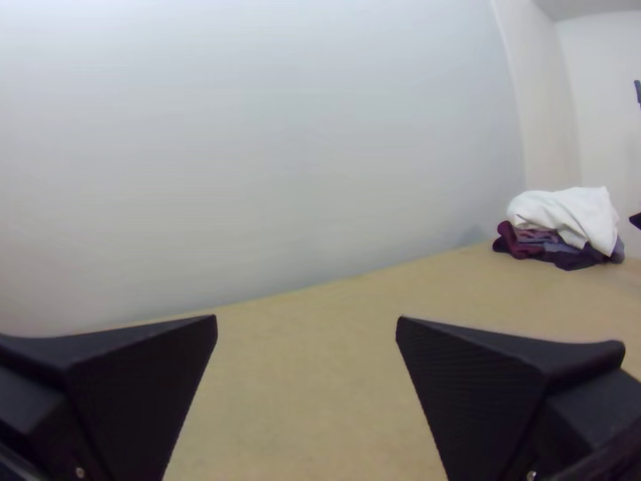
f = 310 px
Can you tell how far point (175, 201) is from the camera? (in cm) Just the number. 52.3
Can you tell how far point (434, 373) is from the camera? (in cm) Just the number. 8.0
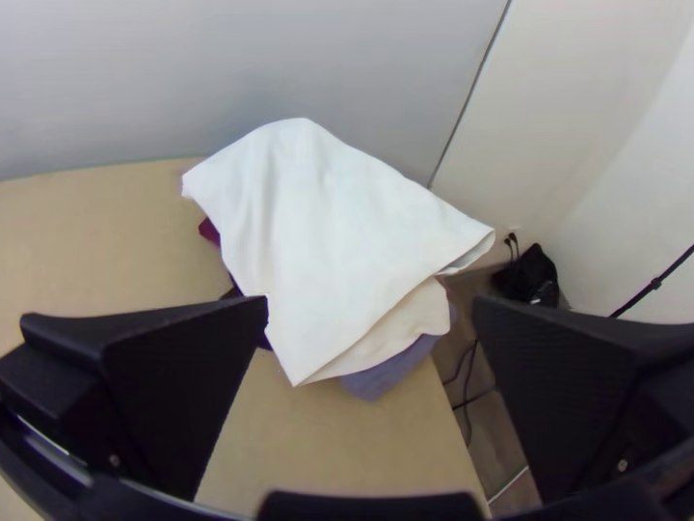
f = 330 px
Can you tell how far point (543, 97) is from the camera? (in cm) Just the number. 68.4
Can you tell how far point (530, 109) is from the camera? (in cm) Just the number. 71.2
